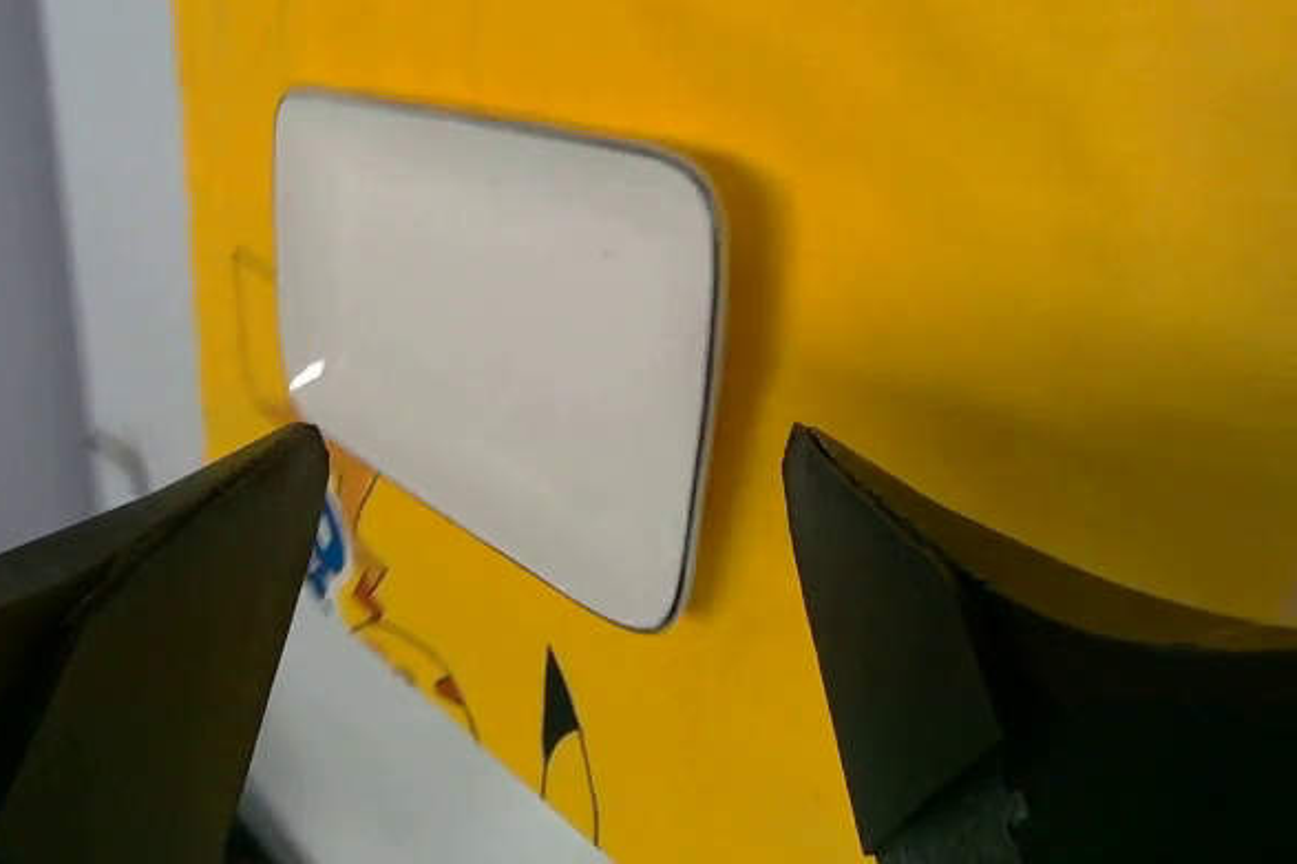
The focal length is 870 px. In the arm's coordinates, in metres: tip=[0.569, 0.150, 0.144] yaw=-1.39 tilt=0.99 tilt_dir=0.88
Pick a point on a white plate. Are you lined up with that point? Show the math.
White plate: at (504, 288)
Where the gripper would land, going straight down: (878, 350)
Offset right in the image ≈ -0.141 m
Offset up in the image ≈ 0.004 m
Image right, in the arm's axes = (cos(yaw), sin(yaw)) = (cos(-1.39), sin(-1.39)) = (0.180, -0.984)
Image up, in the arm's axes = (-sin(yaw), cos(yaw)) = (0.984, 0.180)
Move = offset right × image right + offset up × image up = -0.141 × (0.180, -0.984) + 0.004 × (0.984, 0.180) = (-0.021, 0.139) m
Goal = tip + move = (0.569, 0.150) + (-0.021, 0.139) = (0.548, 0.289) m
Length of the move = √((-0.021)² + 0.139²) = 0.141 m
Lined up (within 0.02 m)? 0.141 ≥ 0.02, so no
